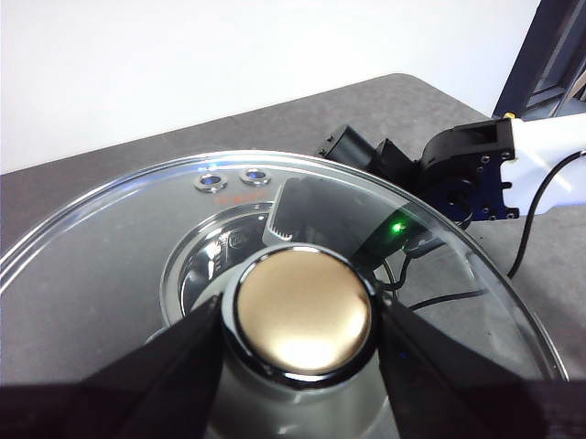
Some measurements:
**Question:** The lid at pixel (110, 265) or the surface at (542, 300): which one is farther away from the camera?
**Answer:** It's the surface at (542, 300).

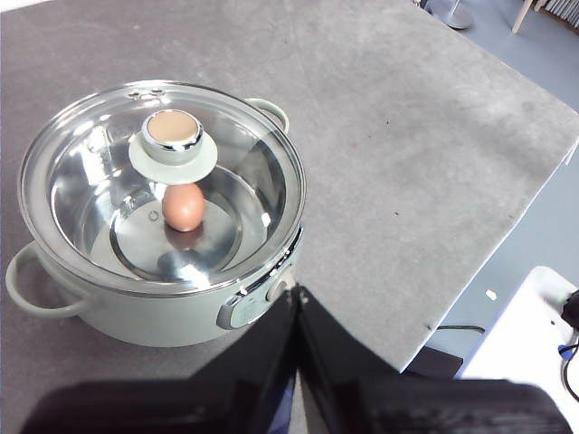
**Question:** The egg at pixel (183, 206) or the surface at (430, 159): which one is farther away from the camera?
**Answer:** It's the surface at (430, 159).

